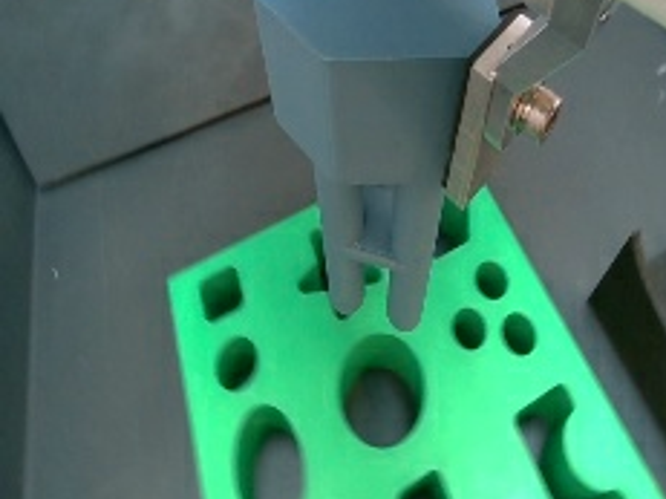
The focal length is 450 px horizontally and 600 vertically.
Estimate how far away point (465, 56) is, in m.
0.12
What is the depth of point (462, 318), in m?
0.30
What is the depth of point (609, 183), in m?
0.40
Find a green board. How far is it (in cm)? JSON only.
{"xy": [503, 439], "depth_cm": 25.9}
